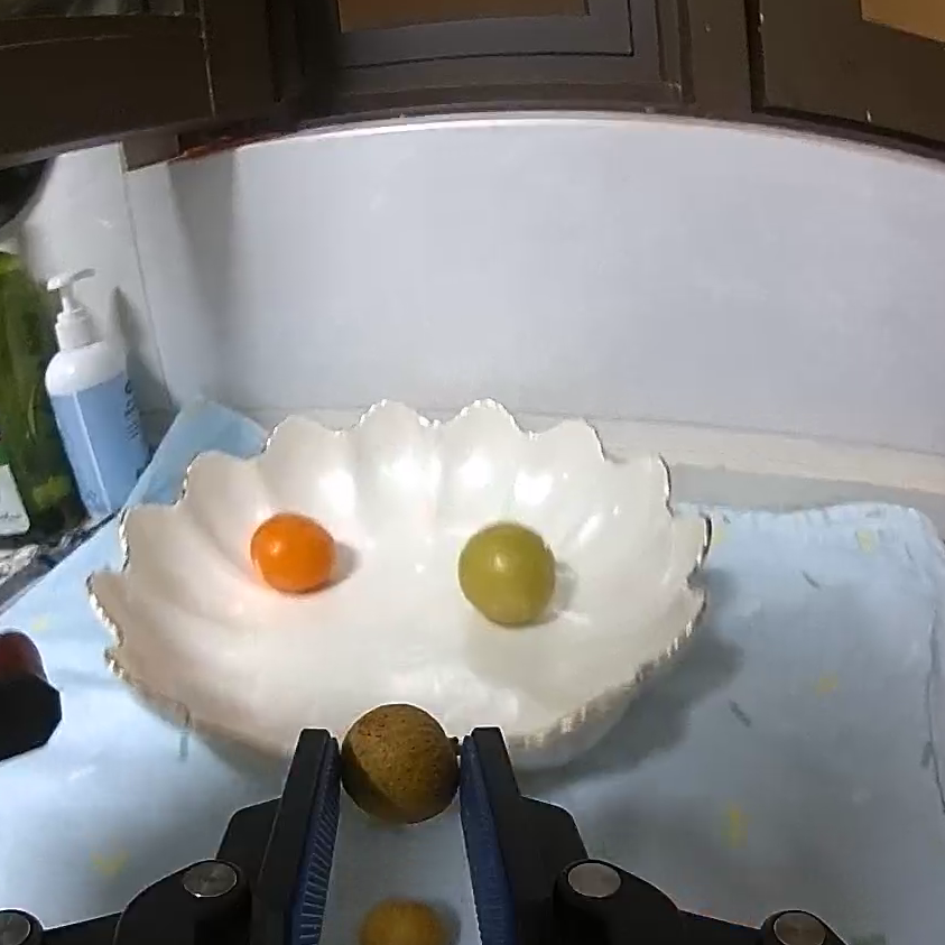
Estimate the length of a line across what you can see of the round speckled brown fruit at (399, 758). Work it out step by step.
True size: about 2.3 cm
Edges: (397, 704), (402, 824)
Size in the image = sqrt((402 - 397)^2 + (824 - 704)^2) = 120 px
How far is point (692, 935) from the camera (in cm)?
6.4
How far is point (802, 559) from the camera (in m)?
0.34
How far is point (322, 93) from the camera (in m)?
0.46
